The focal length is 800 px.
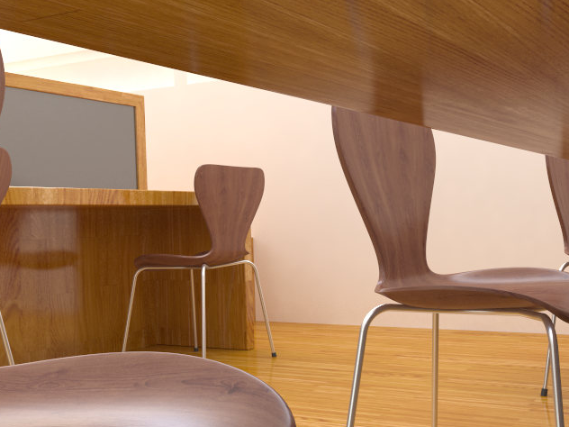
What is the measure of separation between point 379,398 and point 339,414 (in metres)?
0.20

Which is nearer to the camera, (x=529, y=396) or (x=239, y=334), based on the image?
(x=529, y=396)

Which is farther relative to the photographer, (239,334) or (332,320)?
(332,320)

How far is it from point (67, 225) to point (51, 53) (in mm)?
2088

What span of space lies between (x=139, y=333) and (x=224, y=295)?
15.6 inches

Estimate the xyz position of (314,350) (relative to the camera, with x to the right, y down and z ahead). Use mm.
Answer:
(114, 520, 3008)

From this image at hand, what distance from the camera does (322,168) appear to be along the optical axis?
3.77 meters

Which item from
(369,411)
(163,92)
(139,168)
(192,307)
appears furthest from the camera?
(163,92)

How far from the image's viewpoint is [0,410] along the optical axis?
58 cm

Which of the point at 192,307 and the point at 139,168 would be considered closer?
the point at 192,307

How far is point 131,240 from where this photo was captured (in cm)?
322

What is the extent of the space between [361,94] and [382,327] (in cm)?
327

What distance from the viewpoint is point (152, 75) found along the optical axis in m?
4.62

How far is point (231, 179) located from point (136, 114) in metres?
0.79

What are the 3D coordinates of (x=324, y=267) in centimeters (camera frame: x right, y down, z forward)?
(19, 25, 377)

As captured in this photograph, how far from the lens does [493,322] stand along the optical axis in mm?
3327

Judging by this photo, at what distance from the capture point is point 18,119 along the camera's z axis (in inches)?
112

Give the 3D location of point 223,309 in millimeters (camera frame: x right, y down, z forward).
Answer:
(-236, 375, 3137)

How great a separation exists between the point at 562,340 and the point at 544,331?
0.18 meters

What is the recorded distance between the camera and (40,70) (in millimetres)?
5098

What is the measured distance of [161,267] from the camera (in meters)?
2.83

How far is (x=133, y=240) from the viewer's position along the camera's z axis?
3.23 metres

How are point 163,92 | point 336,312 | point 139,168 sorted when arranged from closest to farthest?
1. point 139,168
2. point 336,312
3. point 163,92
